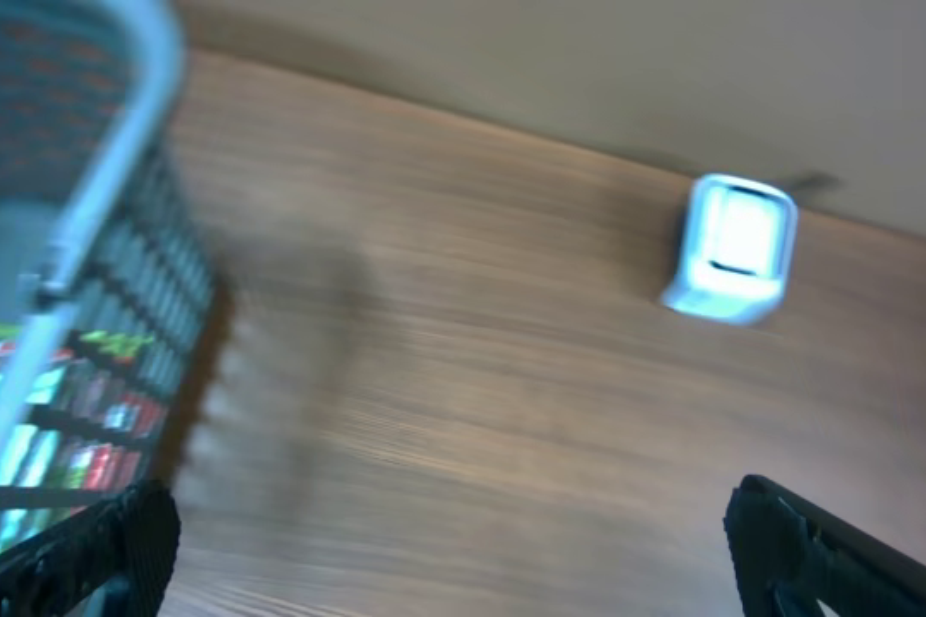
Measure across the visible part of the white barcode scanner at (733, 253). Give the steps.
Actual size ≈ 13.9 cm
Edges: (716, 318), (754, 181)
Size in the image = √((754 − 716)² + (318 − 181)²) = 142 px
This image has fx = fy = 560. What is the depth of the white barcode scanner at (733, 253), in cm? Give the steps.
Distance from the camera = focal length × actual size / size in the image = 560 × 13.9 / 142 = 54.8 cm
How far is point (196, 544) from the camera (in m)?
0.446
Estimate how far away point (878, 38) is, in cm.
44.4
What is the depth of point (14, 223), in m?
0.488
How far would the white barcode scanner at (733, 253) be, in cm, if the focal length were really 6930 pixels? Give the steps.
Distance from the camera = focal length × actual size / size in the image = 6930 × 13.9 / 142 = 678.4 cm
